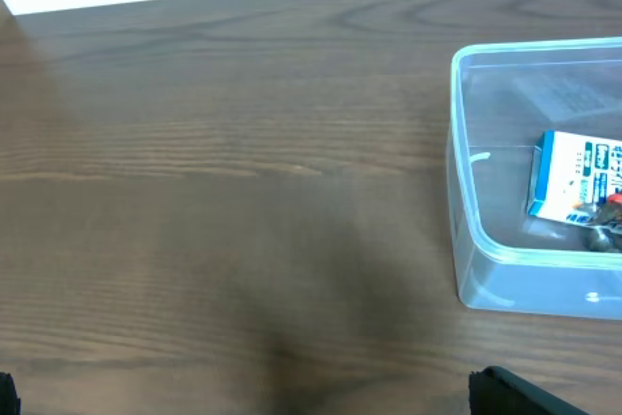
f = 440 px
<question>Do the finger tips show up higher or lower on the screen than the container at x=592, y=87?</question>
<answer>The finger tips are lower in the image.</answer>
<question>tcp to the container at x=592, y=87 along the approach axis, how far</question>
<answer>0.290m.</answer>
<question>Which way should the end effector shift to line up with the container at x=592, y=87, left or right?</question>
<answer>It's right for the container at x=592, y=87.</answer>
